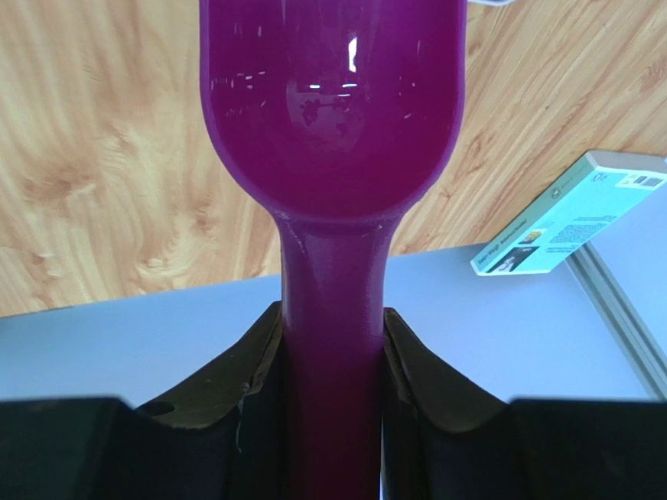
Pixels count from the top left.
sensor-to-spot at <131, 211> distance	0.346 m
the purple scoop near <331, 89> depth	0.091 m
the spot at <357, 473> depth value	0.108 m
